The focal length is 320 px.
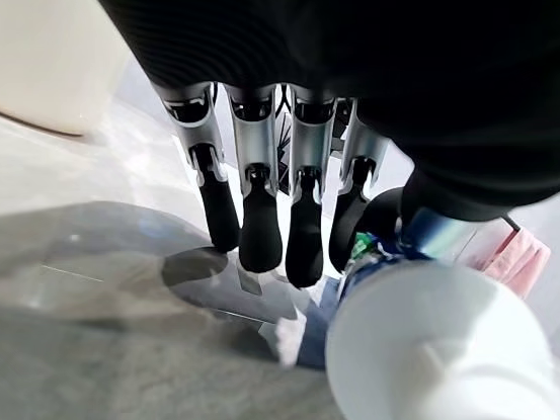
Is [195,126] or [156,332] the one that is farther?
[195,126]

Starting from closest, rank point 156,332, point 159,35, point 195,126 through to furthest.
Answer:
point 159,35
point 156,332
point 195,126

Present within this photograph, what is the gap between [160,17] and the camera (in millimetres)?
63

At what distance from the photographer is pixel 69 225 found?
10.6cm

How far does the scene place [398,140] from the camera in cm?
6.4

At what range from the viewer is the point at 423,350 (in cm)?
7.0

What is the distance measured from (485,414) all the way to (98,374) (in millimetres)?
85

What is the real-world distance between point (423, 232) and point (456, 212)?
0.013m

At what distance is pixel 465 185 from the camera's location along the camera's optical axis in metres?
0.067

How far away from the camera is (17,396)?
0.062 meters

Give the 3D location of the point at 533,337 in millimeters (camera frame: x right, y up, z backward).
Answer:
(61, -31, -73)

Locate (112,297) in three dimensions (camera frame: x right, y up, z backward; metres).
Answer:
(-0.048, -0.025, -0.091)

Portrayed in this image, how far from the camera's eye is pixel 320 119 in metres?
0.118

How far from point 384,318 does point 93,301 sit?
0.253 ft

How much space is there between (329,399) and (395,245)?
5.8cm

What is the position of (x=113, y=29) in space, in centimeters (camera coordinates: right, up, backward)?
(-7.9, 8.6, -15.6)

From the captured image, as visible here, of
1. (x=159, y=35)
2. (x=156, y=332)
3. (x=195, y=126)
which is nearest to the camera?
(x=159, y=35)

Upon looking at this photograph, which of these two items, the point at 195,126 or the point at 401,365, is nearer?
the point at 401,365

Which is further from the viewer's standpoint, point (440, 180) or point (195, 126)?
point (195, 126)

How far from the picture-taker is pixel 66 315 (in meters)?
0.078

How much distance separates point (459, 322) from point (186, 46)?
0.280 feet

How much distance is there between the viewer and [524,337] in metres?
0.071

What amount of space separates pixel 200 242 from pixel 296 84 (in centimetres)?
9.5
